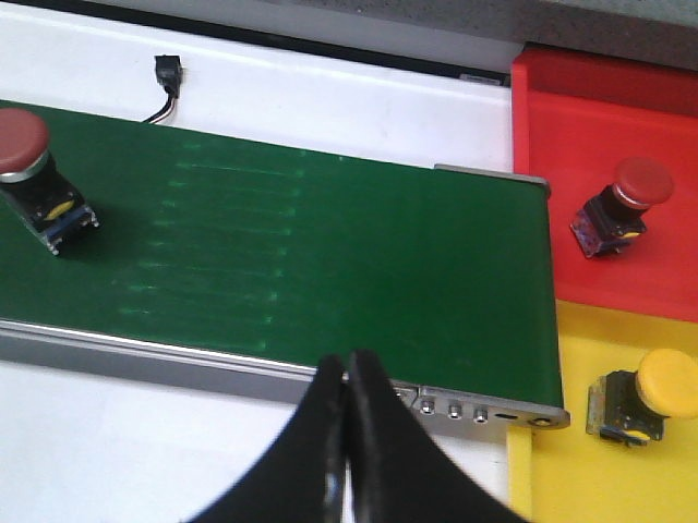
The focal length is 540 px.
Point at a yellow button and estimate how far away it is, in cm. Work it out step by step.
Location: (668, 373)
Opposite edges: (667, 349), (667, 415)
Size in the image = 415 − 349 = 66 px
Actual size ≈ 3.6 cm
Distance from the camera = focal length × actual size / size in the image = 540 × 3.6 / 66 = 29.5 cm
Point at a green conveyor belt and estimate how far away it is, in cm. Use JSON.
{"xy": [233, 245], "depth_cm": 31.5}
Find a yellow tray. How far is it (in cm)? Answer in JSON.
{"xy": [570, 476], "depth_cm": 32.8}
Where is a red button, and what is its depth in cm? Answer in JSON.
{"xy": [23, 130], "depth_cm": 24.9}
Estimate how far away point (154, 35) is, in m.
0.504
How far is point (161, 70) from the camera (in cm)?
46.0
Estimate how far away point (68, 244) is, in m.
0.304
